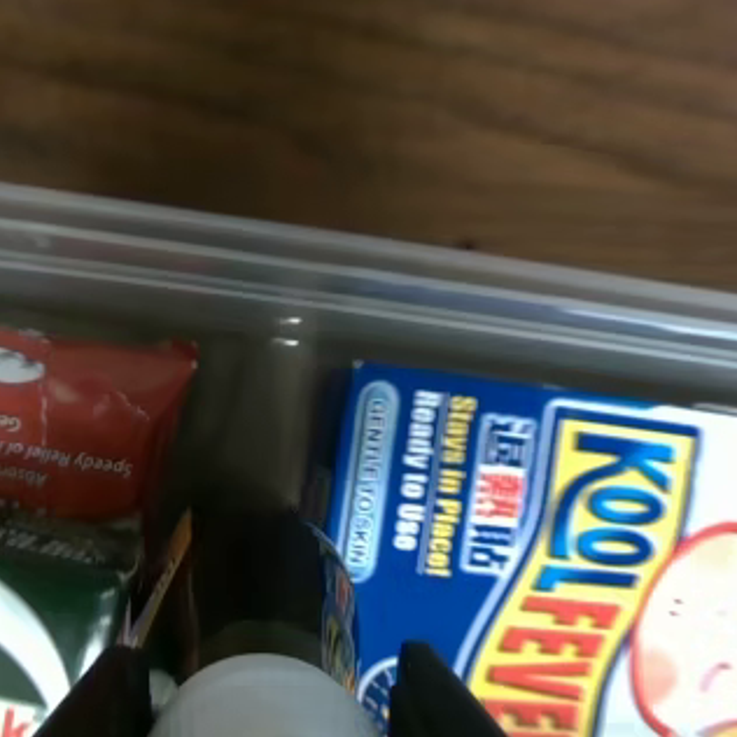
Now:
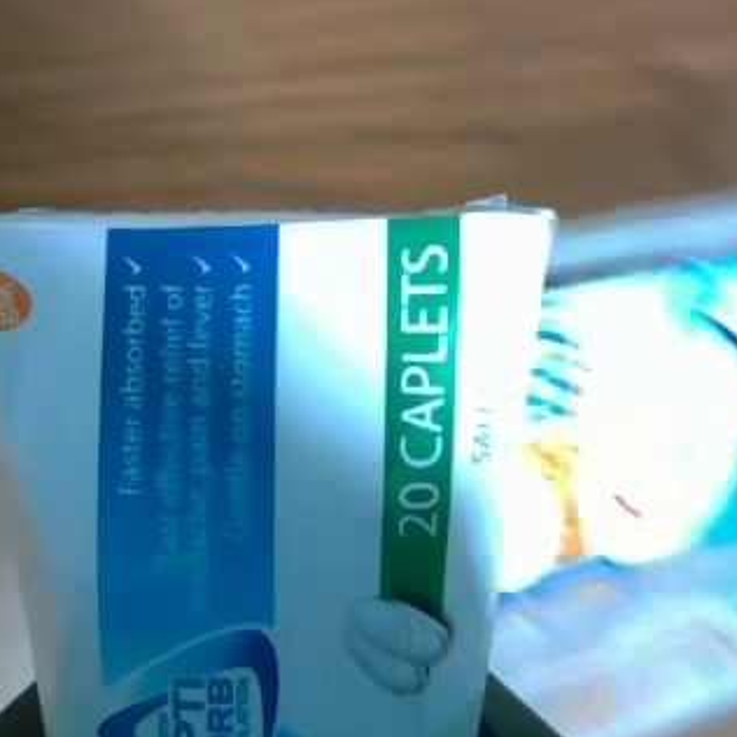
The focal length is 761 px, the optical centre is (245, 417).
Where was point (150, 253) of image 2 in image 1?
moved
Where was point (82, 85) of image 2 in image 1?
out of view
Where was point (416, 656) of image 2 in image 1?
moved
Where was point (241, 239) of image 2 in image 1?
moved
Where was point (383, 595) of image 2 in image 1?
moved
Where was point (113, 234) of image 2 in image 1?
moved
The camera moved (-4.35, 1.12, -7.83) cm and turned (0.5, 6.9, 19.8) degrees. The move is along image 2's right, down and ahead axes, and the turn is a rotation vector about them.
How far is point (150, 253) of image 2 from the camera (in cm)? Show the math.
Match in image 1: it moved, so can't triangulate
Depth ≈ 6.1 cm
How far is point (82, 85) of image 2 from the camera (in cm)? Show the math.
Match in image 1: out of view, so can't triangulate
Depth ≈ 25.9 cm
